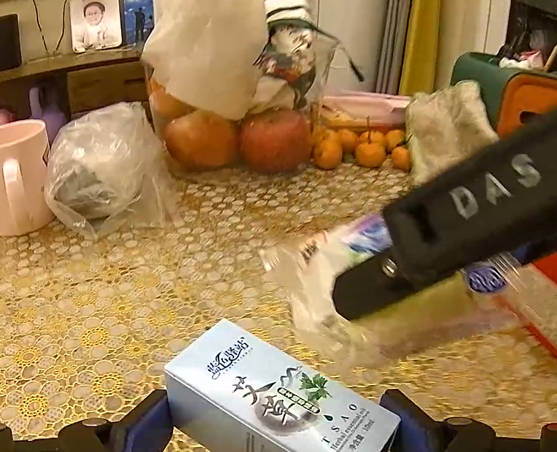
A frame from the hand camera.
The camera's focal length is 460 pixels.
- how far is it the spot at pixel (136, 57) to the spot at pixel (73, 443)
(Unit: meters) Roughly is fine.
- Going straight from the spot at pixel (136, 57) to the spot at pixel (73, 443) covers 1.52 m.
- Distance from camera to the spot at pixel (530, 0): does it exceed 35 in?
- yes
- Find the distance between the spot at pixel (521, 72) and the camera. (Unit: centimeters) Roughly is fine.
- The spot at pixel (521, 72) has a depth from the camera of 52 cm.
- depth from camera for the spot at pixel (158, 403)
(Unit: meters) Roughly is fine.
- The distance between the lens and the spot at pixel (158, 403) is 0.12 m.
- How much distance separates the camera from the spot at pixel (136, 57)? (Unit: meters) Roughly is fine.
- The spot at pixel (136, 57) sits 1.41 m from the camera.
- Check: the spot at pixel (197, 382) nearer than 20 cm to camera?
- yes
